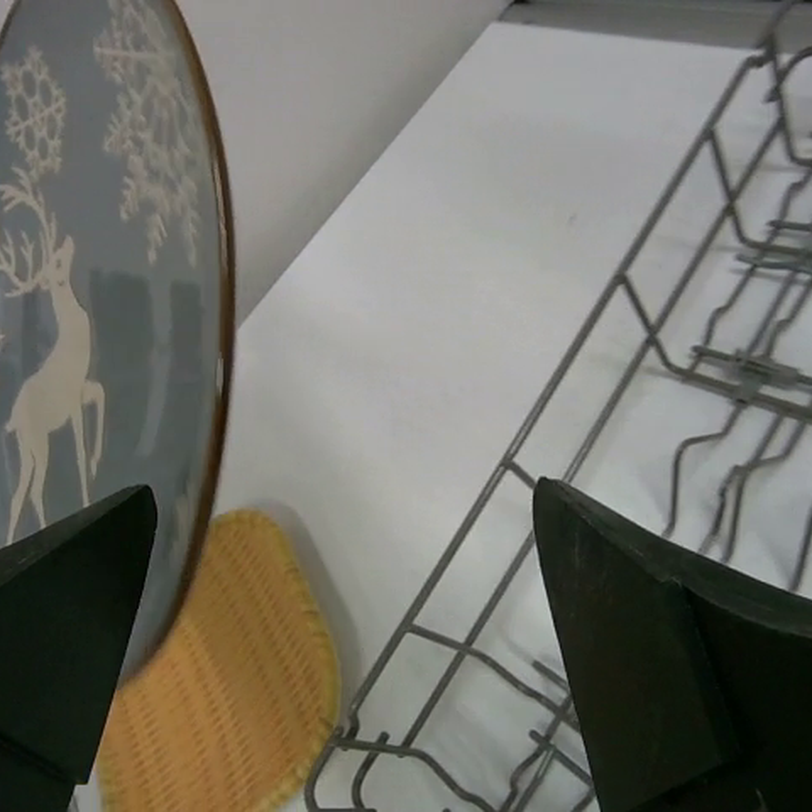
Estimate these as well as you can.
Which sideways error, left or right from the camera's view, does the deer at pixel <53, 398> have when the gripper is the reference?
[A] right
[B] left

[B]

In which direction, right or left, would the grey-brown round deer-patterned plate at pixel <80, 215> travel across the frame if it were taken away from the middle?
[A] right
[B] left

[B]

